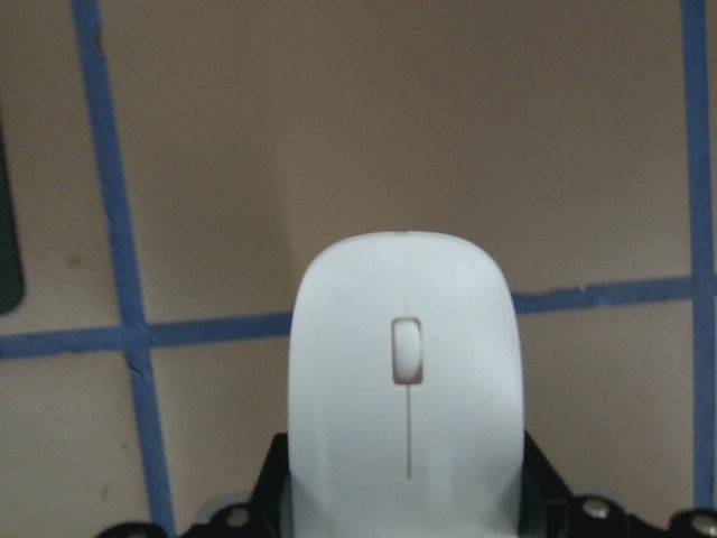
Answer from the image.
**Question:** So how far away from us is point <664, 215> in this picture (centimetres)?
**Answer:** The camera is 22.6 centimetres from point <664, 215>.

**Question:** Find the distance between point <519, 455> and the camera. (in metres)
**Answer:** About 0.133 metres.

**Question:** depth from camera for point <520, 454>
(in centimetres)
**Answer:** Maybe 13.3 centimetres.

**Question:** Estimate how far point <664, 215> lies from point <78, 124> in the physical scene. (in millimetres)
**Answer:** It's about 249 millimetres.

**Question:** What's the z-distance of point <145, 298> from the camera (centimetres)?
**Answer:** Maybe 21.9 centimetres.

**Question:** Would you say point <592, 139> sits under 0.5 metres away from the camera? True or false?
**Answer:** True.

